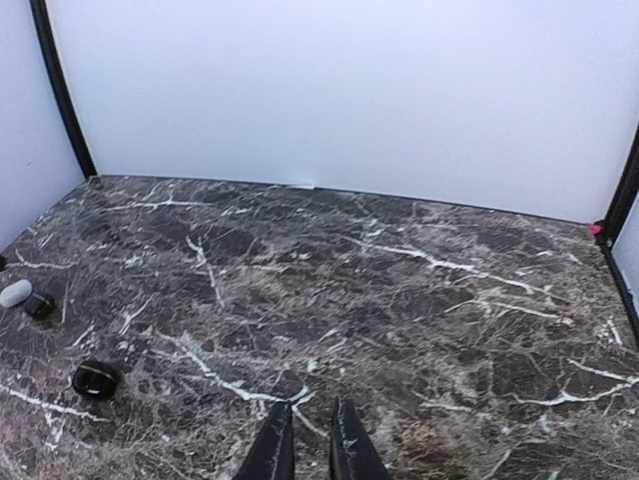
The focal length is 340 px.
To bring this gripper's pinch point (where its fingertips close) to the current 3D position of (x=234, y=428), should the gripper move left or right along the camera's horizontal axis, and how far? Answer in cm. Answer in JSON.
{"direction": "left", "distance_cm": 6.9}

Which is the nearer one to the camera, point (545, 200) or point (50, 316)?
point (50, 316)

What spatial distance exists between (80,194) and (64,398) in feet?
1.820

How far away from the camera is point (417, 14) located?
38.9 cm

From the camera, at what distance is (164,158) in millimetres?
694

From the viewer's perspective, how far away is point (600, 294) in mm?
337

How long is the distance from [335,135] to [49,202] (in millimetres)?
727

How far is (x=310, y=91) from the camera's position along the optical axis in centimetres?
51.2

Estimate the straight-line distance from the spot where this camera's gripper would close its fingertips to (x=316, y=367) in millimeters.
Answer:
238

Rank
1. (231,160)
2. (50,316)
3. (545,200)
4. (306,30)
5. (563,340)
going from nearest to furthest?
(563,340) < (50,316) < (306,30) < (545,200) < (231,160)

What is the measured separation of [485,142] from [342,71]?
9.69 inches

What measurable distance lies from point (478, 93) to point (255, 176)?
428 millimetres

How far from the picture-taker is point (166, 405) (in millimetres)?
291

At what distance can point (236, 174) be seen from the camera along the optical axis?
663 mm

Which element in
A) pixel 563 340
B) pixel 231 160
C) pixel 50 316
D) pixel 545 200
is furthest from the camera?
pixel 231 160

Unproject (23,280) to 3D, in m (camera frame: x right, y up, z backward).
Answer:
(-0.465, -0.064, -0.418)

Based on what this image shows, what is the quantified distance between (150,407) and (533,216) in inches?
23.46

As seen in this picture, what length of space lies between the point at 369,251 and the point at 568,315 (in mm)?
273

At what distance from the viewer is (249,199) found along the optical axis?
1.889 ft

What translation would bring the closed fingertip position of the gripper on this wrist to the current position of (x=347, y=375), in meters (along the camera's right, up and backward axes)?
(0.036, -0.077, -0.217)

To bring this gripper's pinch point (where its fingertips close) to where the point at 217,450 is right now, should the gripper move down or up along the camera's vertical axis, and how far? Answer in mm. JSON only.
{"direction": "down", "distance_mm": 132}

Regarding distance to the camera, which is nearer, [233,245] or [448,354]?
[448,354]

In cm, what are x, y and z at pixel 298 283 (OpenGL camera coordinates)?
(-1.4, -5.2, -41.3)

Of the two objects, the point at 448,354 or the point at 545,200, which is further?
the point at 545,200

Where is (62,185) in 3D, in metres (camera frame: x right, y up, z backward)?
(-0.649, 0.145, -0.728)

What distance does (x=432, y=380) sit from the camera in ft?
0.965

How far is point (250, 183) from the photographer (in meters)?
0.621
